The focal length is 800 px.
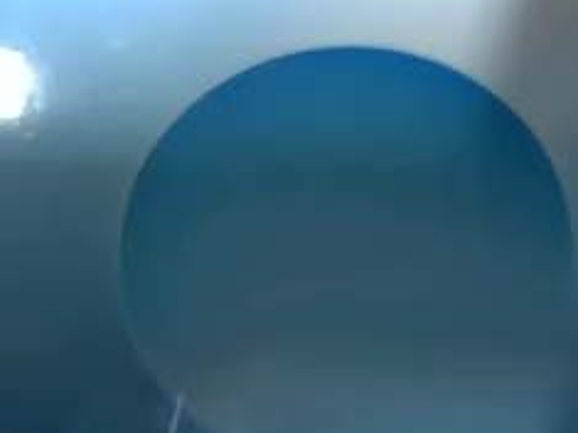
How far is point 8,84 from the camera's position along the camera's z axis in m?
0.079

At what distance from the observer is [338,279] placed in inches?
3.40

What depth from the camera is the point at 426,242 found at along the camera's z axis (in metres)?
0.085

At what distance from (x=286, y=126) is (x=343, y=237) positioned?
0.013 meters

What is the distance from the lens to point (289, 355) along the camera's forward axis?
0.294ft

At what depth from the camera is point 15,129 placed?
3.18 inches

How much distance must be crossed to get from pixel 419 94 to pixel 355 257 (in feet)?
0.061

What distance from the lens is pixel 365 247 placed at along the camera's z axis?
85 millimetres

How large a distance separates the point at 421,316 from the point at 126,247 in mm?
33

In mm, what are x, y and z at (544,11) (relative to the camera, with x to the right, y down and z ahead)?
(24, -20, 76)

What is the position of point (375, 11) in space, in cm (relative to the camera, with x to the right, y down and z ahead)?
(0.8, -2.0, 7.6)

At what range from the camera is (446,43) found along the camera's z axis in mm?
78

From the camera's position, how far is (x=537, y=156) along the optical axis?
0.268ft

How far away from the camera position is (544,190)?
0.273ft

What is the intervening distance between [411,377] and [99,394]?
3.6 centimetres

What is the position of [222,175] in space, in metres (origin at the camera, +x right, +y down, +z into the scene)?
(-0.007, -0.004, 0.082)

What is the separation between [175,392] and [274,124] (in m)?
0.033
